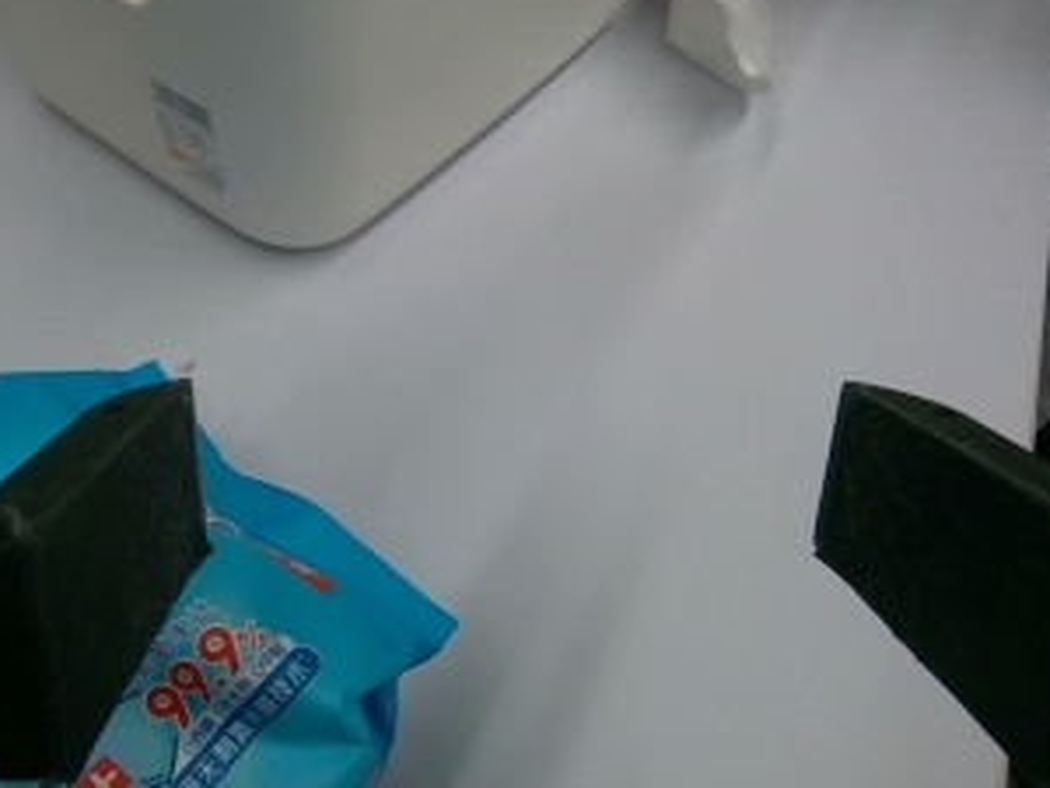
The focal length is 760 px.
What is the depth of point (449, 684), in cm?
20.0
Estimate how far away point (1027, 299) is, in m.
0.299
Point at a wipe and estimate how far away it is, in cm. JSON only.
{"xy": [715, 8], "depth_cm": 32.4}
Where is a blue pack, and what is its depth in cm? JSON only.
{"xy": [281, 646], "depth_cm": 14.0}
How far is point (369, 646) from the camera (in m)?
0.151
